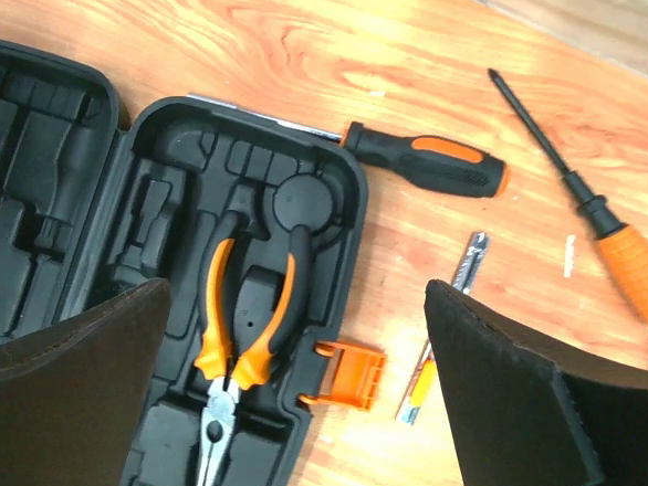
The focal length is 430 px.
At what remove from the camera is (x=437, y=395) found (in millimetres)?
265

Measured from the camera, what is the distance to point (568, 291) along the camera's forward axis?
26.6 cm

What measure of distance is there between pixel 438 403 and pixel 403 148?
0.510 feet

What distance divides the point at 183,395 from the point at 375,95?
218 mm

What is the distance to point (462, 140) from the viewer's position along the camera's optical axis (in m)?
0.270

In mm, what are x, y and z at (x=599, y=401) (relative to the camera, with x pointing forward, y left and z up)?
(61, -39, -22)

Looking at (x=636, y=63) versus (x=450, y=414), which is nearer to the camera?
(x=450, y=414)

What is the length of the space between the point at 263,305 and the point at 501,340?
0.170 metres

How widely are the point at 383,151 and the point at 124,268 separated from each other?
166mm

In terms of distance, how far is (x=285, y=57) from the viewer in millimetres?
274

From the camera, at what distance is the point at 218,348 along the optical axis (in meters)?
0.231

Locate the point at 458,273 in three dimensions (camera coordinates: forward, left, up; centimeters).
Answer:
(26.6, -8.2, -1.9)

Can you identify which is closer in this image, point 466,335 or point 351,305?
point 466,335

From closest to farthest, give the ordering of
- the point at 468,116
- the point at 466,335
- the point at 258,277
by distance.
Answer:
1. the point at 466,335
2. the point at 258,277
3. the point at 468,116

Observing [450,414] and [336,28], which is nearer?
[450,414]

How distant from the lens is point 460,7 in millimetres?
273

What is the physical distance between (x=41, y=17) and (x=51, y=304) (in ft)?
0.635

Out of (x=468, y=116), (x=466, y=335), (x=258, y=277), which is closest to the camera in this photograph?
(x=466, y=335)

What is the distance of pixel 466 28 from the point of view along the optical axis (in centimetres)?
27.3

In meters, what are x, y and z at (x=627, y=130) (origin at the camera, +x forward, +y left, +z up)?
(0.268, -0.189, 0.070)

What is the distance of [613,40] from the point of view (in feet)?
0.827

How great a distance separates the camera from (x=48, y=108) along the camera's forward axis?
268mm

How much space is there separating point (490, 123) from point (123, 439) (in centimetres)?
25.7
